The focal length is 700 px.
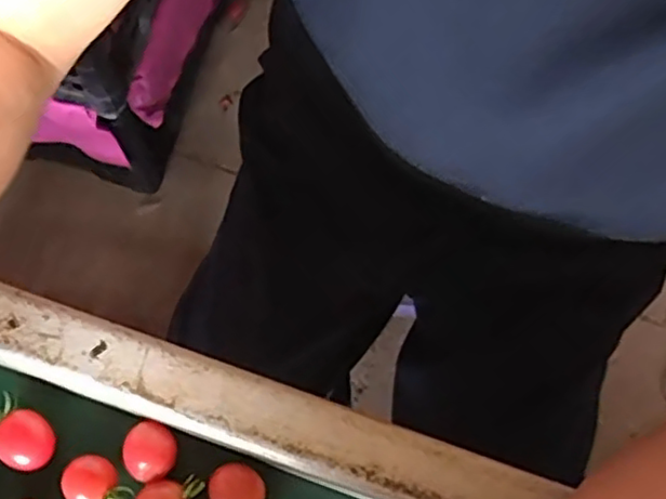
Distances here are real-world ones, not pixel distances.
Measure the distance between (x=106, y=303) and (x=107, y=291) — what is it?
1.7 cm

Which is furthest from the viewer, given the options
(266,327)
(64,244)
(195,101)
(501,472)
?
(195,101)

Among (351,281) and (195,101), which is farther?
(195,101)

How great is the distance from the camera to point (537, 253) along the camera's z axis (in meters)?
0.544

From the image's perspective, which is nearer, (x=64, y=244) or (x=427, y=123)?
(x=427, y=123)

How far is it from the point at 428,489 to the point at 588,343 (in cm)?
26.6

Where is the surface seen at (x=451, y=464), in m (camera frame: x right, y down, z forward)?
(0.053, 0.097, 0.317)

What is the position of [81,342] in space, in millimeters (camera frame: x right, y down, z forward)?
(-119, 44, 323)

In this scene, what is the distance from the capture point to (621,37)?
0.248 metres

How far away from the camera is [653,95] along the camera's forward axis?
25.9cm

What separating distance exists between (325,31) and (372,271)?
0.236 metres

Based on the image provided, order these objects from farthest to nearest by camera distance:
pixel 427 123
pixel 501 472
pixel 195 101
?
pixel 195 101, pixel 501 472, pixel 427 123

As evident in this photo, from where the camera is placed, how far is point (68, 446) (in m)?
0.348

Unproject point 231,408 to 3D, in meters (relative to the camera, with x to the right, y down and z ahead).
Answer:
(-0.046, 0.073, 0.317)

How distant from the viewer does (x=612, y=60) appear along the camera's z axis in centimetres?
25.1

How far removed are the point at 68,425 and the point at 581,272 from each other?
0.368 meters

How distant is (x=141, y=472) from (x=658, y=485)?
0.229 m

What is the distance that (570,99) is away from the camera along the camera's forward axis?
26.4 cm

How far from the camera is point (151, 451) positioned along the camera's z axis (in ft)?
1.107

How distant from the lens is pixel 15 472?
336 mm

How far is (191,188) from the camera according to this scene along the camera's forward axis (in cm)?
97.9

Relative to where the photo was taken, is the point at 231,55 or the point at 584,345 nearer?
the point at 584,345

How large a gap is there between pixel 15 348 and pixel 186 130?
0.734m
